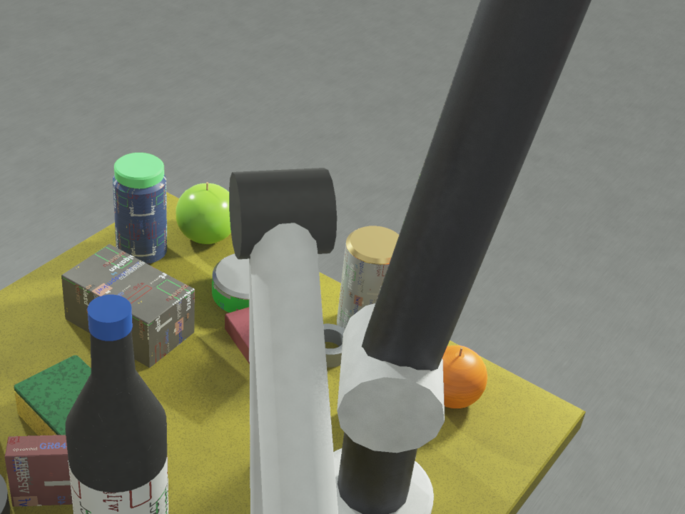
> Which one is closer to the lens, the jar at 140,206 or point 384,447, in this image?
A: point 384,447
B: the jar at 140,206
A: point 384,447
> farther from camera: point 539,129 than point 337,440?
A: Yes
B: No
A: Yes
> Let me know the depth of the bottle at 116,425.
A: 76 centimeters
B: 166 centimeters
A: 76 centimeters
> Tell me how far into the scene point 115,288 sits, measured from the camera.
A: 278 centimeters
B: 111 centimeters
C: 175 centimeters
B: 111 centimeters
